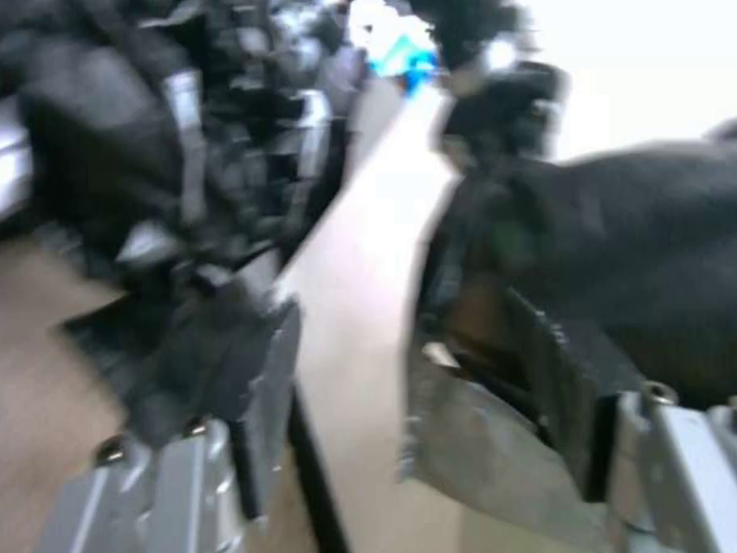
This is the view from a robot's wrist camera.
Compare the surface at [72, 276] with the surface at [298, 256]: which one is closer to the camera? The surface at [72, 276]
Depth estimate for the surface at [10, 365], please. 408mm
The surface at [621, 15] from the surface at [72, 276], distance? 787mm
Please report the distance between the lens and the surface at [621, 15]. 533mm
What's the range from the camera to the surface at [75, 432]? 418mm
